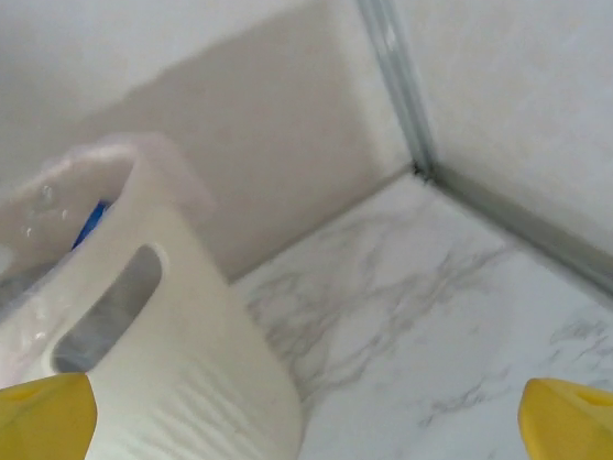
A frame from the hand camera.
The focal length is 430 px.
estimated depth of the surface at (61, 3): 46.6 cm
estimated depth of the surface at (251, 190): 64.5 cm
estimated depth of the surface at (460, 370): 40.8 cm
